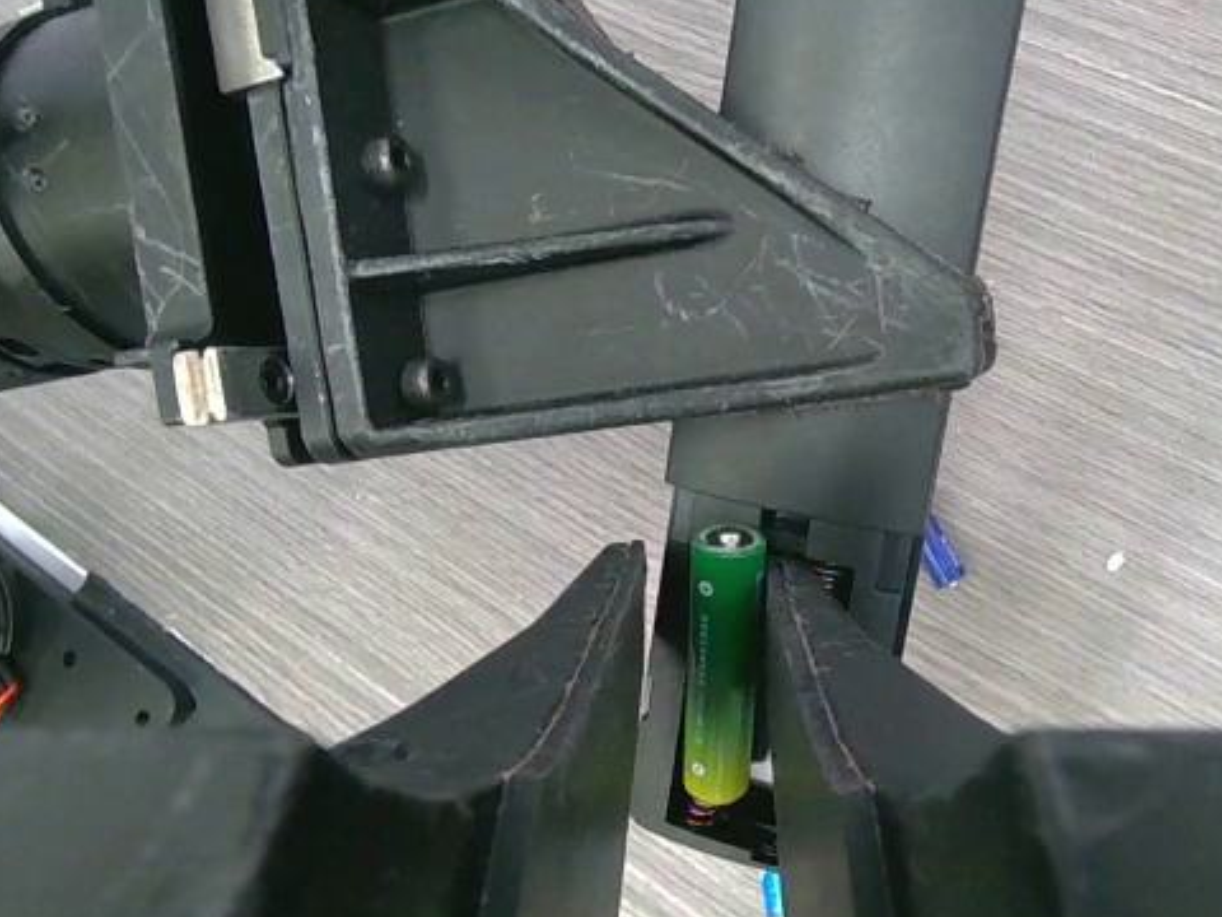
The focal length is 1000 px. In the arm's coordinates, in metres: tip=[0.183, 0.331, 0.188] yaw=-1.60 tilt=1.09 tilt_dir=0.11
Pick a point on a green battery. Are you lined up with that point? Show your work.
Green battery: pixel (729, 554)
Where the gripper would land if lowered straight down: (700, 577)
Gap right in the picture ~ 0.008 m
Gap up in the picture ~ 0.002 m
Picture right, in the arm's axes = (cos(yaw), sin(yaw)) = (cos(-1.60), sin(-1.60)) = (-0.029, -1.000)
Picture up, in the arm's axes = (-sin(yaw), cos(yaw)) = (1.000, -0.029)
Move = gap right * picture right + gap up * picture up = 0.008 * (-0.029, -1.000) + 0.002 * (1.000, -0.029) = (0.002, -0.008) m
Target = tip + move = (0.183, 0.331) + (0.002, -0.008) = (0.185, 0.323) m
Length of the move = sqrt(0.002**2 + (-0.008)**2) = 0.008 m
Lined up (within 0.02 m)? 0.008 < 0.02, so yes
